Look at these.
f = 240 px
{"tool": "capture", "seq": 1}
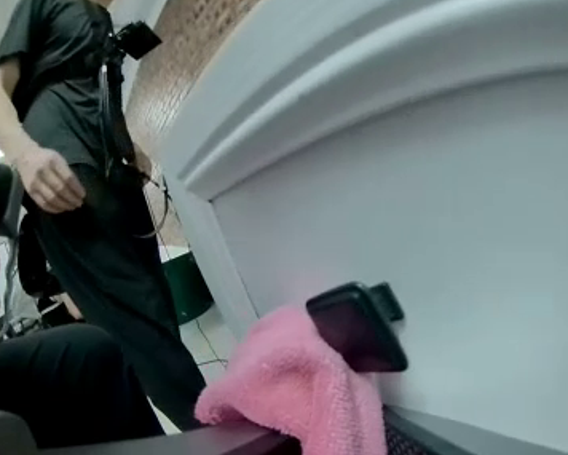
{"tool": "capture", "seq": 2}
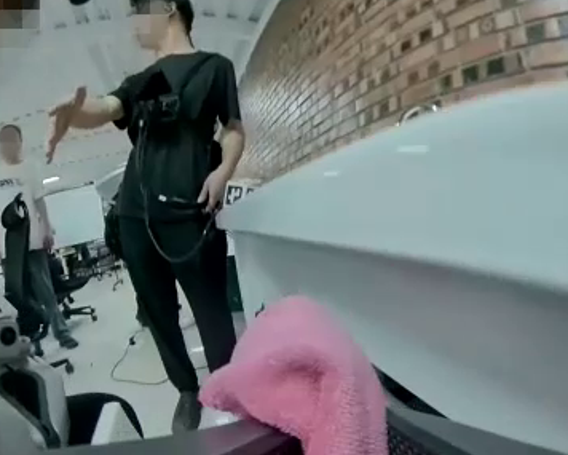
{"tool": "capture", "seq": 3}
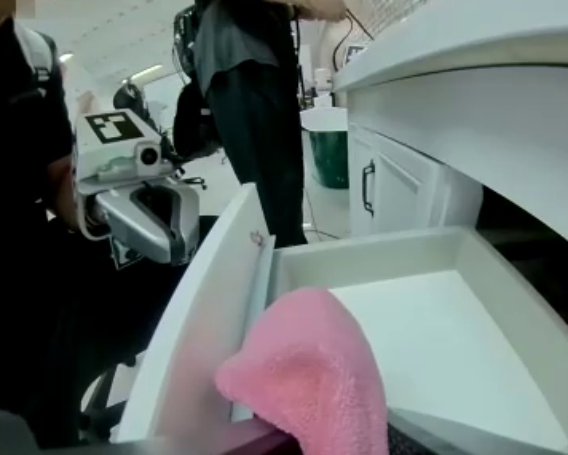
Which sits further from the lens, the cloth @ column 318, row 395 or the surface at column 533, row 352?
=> surface at column 533, row 352
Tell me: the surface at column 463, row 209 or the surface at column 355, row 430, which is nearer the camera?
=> surface at column 355, row 430
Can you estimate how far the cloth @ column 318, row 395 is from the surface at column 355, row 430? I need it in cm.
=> 1.6
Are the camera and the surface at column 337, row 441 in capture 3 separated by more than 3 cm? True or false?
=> true
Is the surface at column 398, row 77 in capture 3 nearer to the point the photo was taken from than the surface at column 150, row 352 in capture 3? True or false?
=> false
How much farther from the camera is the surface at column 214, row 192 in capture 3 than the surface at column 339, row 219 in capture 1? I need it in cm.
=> 234.4
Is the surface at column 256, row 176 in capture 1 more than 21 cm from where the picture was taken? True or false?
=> true
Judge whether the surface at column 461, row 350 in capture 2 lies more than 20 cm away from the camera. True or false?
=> false
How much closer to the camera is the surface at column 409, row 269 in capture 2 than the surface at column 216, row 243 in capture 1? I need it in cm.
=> 54.7
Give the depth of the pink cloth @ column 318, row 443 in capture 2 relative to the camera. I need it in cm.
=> 5.2
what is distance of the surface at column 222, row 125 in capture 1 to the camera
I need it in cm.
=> 43.6
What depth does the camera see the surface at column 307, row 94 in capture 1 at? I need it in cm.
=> 32.6
